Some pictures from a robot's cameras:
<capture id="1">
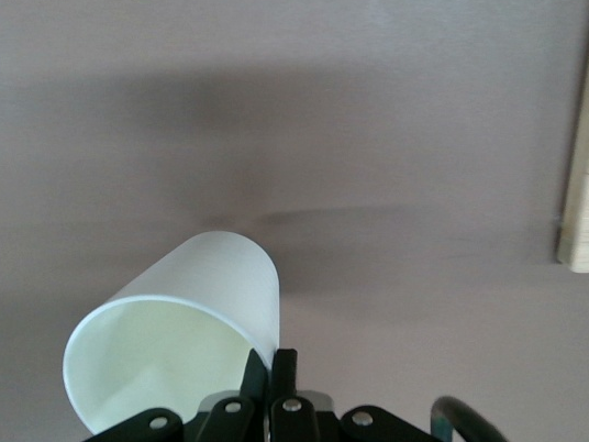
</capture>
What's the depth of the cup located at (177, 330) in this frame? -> about 19.9 centimetres
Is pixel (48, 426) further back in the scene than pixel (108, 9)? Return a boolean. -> true
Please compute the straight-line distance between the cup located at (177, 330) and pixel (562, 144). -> about 21.1 centimetres
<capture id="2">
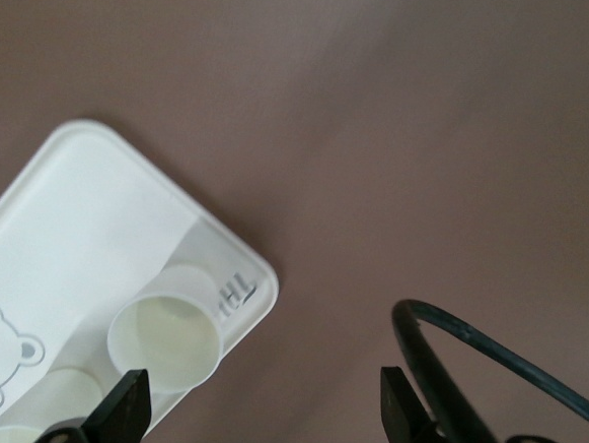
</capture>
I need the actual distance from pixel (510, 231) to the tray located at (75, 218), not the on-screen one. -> about 37.8 centimetres
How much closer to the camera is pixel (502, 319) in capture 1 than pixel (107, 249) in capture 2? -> 7.3 centimetres
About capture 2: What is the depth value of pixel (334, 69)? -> about 30.8 centimetres
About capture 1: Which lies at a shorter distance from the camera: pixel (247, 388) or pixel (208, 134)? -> pixel (247, 388)
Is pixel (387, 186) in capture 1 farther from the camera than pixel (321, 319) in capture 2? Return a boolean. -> false
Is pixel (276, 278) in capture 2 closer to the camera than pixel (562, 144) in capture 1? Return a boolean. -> false
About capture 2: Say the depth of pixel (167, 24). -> about 28.9 centimetres
